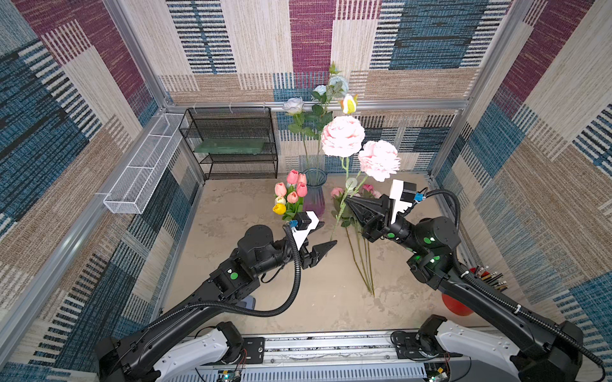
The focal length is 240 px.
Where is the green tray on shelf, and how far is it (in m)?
(218, 145), 0.994 m
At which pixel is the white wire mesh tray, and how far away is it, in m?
(136, 186), 0.731 m
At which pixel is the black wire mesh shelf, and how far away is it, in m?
(226, 142), 1.077 m
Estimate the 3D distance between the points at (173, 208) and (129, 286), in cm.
34.7
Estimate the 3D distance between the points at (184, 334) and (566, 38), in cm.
110.9
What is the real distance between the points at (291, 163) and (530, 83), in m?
0.916
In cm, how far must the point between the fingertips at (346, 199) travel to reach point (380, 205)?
7.5
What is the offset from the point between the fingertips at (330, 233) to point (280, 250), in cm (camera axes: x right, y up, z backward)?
-11.8, -2.9, 7.2
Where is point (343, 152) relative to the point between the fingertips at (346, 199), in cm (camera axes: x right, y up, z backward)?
-2.3, 8.2, 11.9
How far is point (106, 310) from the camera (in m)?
0.677
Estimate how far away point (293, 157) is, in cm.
119.2
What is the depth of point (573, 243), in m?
0.611
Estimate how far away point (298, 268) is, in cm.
38.5
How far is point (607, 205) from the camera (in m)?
0.538
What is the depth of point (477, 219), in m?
0.967
